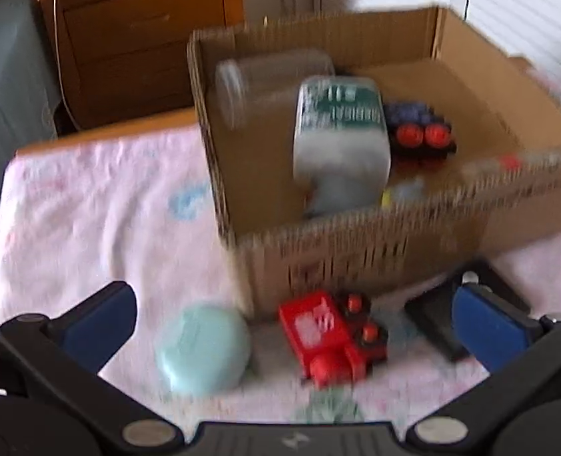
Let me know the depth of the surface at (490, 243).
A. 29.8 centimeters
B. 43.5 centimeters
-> A
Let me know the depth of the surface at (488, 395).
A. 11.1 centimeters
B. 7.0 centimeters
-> B
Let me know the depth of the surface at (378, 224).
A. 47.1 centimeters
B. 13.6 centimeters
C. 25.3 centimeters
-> C
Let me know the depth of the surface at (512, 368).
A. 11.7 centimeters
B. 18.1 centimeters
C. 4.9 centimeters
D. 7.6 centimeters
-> D
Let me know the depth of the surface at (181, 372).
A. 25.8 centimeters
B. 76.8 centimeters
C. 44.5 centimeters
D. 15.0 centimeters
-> A
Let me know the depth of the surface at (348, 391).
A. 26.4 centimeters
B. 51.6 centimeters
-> A
